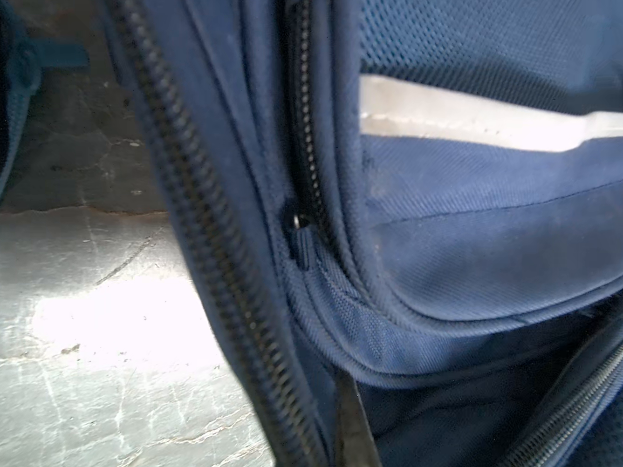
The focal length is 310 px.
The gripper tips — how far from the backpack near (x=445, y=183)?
6.9 cm.
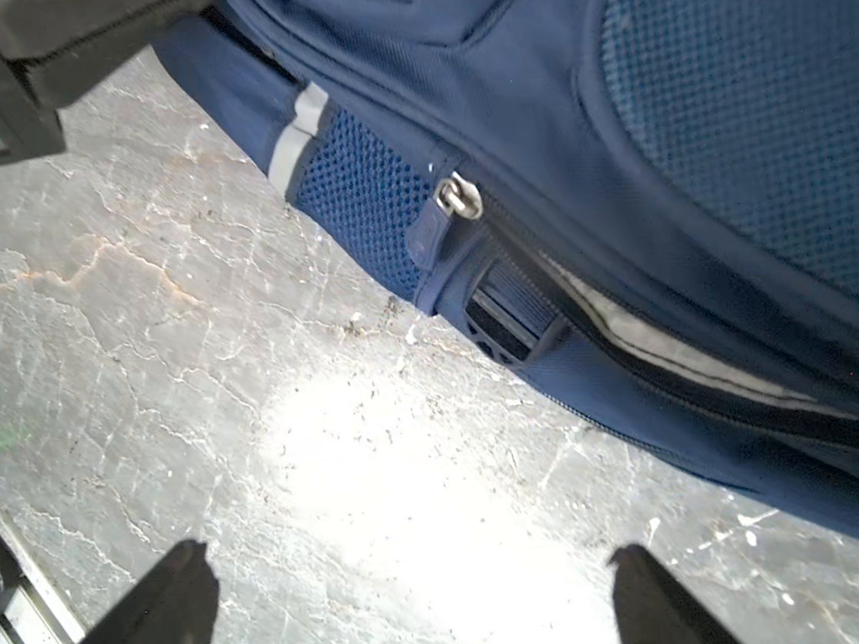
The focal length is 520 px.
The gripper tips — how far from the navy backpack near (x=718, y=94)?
10.8 cm.
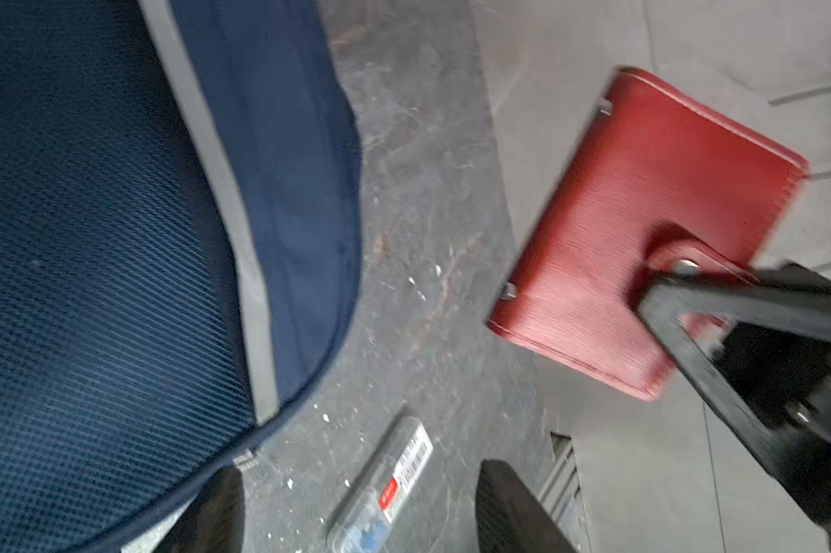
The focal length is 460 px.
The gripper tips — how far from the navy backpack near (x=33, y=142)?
13.7 cm.
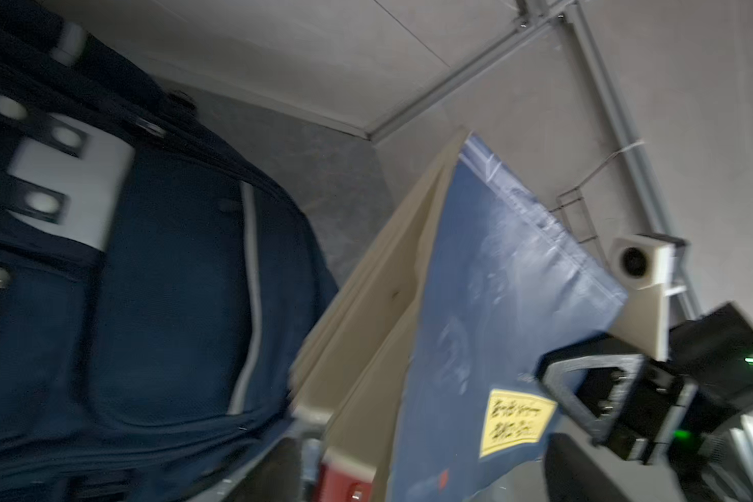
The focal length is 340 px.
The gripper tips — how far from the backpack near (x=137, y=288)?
28.5 cm.
